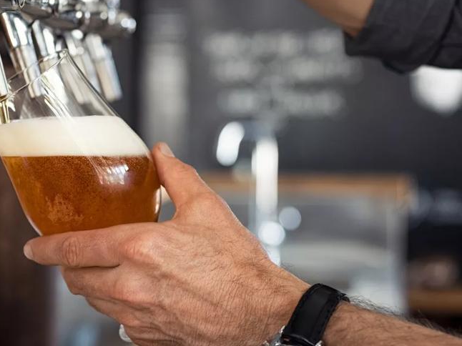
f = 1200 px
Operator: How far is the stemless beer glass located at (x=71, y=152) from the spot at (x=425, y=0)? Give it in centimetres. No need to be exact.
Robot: 48
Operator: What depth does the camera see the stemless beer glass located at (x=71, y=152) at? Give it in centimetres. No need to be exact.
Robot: 84
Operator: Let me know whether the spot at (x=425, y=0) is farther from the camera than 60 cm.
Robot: yes
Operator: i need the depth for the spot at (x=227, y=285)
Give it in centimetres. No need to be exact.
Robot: 87
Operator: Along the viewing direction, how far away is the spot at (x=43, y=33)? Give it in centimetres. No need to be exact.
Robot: 91
